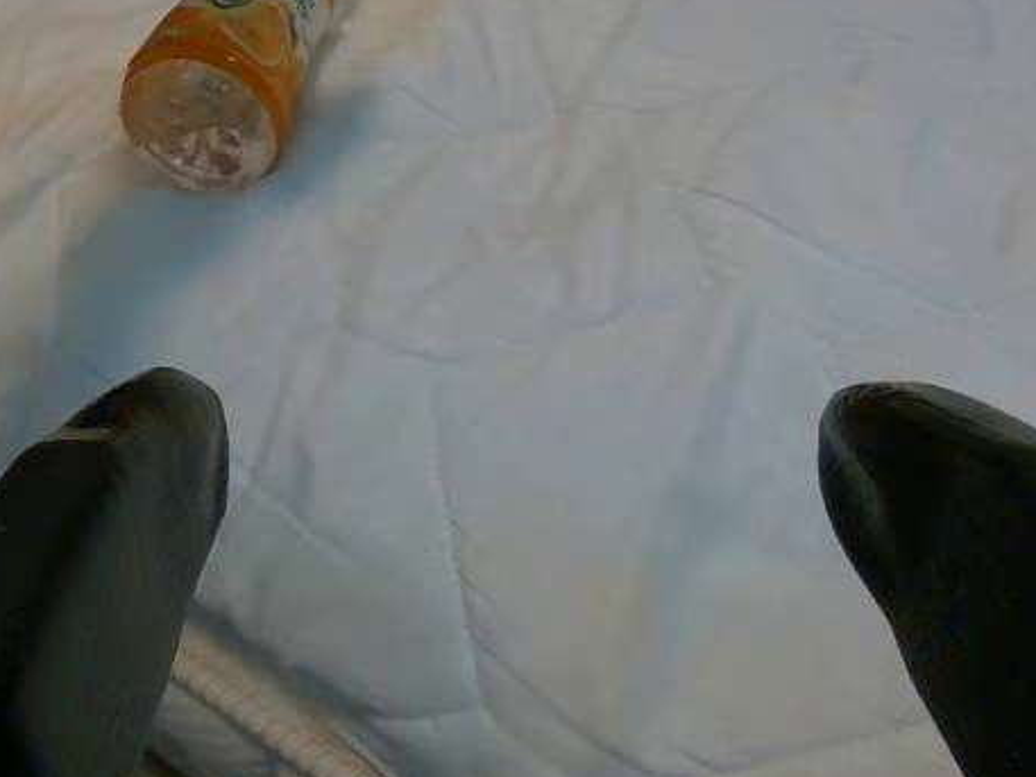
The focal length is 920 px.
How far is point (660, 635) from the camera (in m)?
0.223
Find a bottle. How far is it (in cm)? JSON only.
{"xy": [216, 75], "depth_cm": 31.5}
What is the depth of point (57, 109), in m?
0.402
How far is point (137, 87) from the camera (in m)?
0.314
